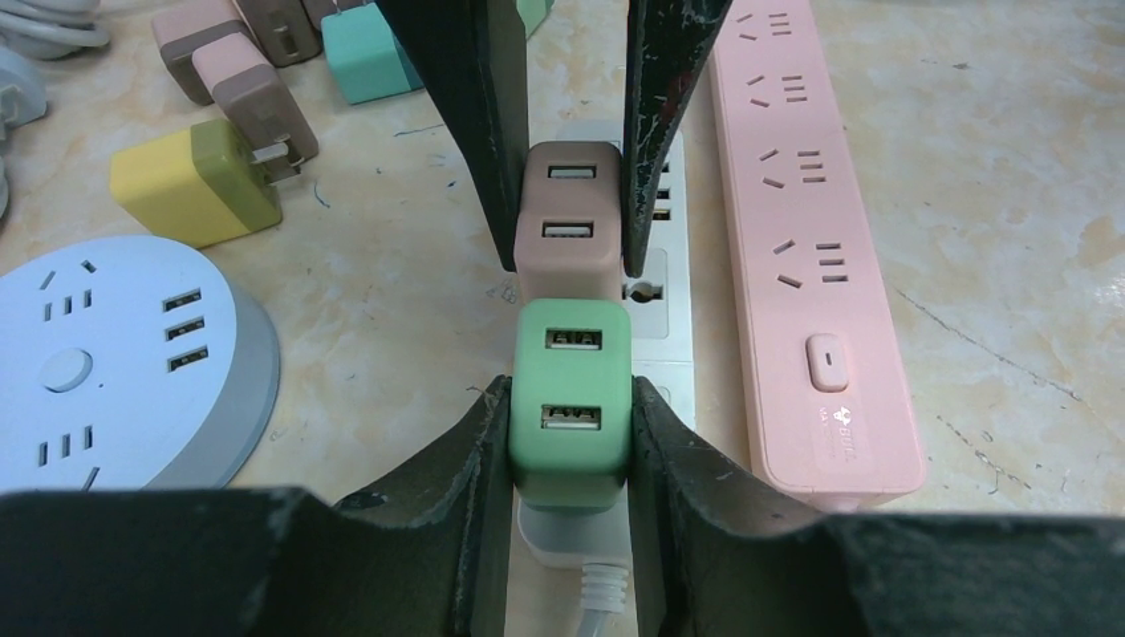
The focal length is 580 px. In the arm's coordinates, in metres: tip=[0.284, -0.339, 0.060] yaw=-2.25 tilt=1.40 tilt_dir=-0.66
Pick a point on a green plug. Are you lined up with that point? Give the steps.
Green plug: pixel (572, 378)
Going straight down, the gripper lands at: (571, 392)
Error right in the image: about 0.003 m
Error up in the image: about -0.008 m (measured in the arm's xy plane; from this camera angle, the point appears above the landing spot)
Image right, in the arm's axes = (cos(yaw), sin(yaw)) = (cos(-2.25), sin(-2.25)) = (-0.628, -0.778)
Image up, in the arm's axes = (-sin(yaw), cos(yaw)) = (0.778, -0.628)
Move = error right * image right + error up * image up = 0.003 * (-0.628, -0.778) + (-0.008) * (0.778, -0.628) = (-0.008, 0.003) m
Target = tip + move = (0.284, -0.339) + (-0.008, 0.003) = (0.276, -0.336) m
Distance to move = sqrt((-0.008)^2 + 0.003^2) = 0.009 m
Lined up (within 0.02 m)? 0.009 < 0.02, so yes
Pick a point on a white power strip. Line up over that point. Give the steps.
White power strip: pixel (142, 364)
Going straight down, the gripper lands at: (571, 392)
Error right in the image: about -0.139 m
Error up in the image: about 0.020 m
Image right, in the arm's axes = (cos(yaw), sin(yaw)) = (cos(-2.25), sin(-2.25)) = (-0.628, -0.778)
Image up, in the arm's axes = (-sin(yaw), cos(yaw)) = (0.778, -0.628)
Move = error right * image right + error up * image up = -0.139 * (-0.628, -0.778) + 0.020 * (0.778, -0.628) = (0.103, 0.096) m
Target = tip + move = (0.284, -0.339) + (0.103, 0.096) = (0.387, -0.243) m
Distance to move = sqrt(0.103^2 + 0.096^2) = 0.141 m
Lined up to begin with (within 0.02 m)? 0.141 >= 0.02, so no
